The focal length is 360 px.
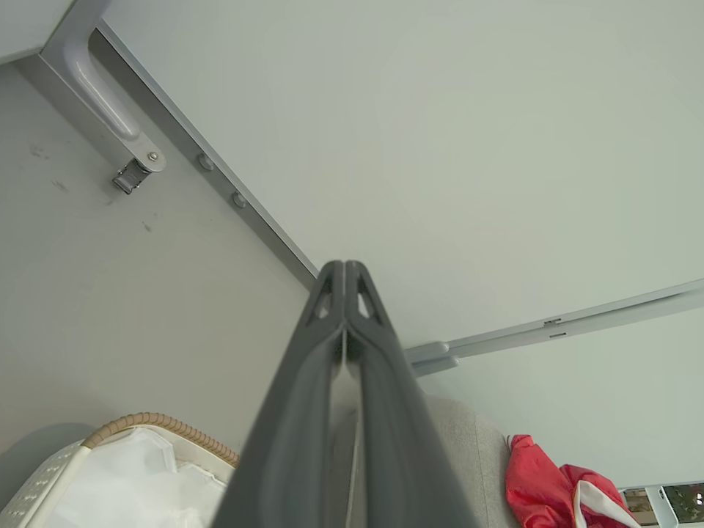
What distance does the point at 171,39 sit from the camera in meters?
0.523

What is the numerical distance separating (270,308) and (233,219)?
0.688 ft

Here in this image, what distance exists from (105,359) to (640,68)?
0.825m

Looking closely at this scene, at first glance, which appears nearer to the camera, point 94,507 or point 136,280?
point 94,507

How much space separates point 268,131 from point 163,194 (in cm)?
22.3

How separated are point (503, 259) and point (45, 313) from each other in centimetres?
76.3

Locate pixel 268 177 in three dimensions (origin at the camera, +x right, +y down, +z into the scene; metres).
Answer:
(-0.161, -0.168, 0.675)

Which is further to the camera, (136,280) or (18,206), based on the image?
(136,280)

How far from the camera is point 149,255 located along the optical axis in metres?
0.562

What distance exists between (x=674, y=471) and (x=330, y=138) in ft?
5.336

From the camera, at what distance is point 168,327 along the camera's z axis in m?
0.552

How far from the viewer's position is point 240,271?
0.726 meters

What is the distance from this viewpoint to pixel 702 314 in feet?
2.464

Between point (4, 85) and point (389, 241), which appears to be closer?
point (4, 85)

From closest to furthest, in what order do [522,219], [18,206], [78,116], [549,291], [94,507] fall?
[94,507]
[18,206]
[78,116]
[522,219]
[549,291]

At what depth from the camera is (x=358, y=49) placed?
1.665 feet

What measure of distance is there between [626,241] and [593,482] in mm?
418

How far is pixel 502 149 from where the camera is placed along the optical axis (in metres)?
0.583

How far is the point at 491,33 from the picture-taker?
1.554ft

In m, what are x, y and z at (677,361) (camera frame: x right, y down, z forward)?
(0.782, 0.234, 0.866)

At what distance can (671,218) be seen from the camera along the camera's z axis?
62.1 centimetres

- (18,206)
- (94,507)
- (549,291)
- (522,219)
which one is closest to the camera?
(94,507)

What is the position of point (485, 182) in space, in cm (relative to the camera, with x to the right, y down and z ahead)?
(23.4, -14.2, 62.6)
